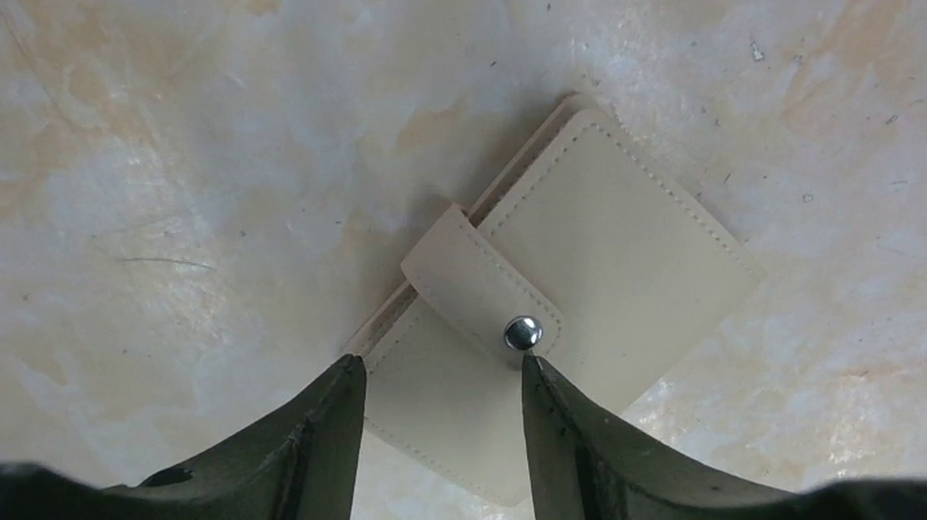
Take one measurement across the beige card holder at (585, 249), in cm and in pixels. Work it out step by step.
Real size ≈ 10.4 cm
Edge pixels: (392, 443), (675, 181)
Apparent size = sqrt((675 - 392)^2 + (443 - 181)^2) = 386 px
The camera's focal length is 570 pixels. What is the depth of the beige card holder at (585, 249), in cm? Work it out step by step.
Depth = focal length * real size / apparent size = 570 * 10.4 / 386 = 15.4 cm
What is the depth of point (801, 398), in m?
0.194
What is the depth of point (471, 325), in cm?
14.7
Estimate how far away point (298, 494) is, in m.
0.080
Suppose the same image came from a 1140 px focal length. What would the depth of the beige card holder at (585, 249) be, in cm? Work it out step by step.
Depth = focal length * real size / apparent size = 1140 * 10.4 / 386 = 30.7 cm
